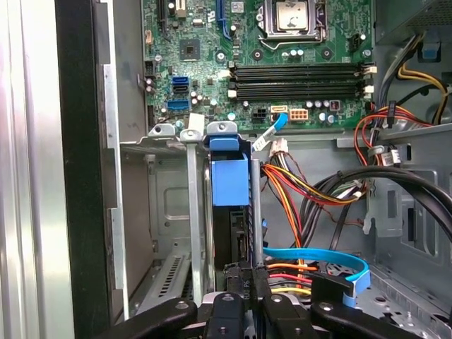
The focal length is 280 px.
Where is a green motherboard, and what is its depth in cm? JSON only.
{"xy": [244, 61], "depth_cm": 30.1}
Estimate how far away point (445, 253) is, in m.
0.217
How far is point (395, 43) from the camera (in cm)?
31.1
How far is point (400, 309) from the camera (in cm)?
21.2
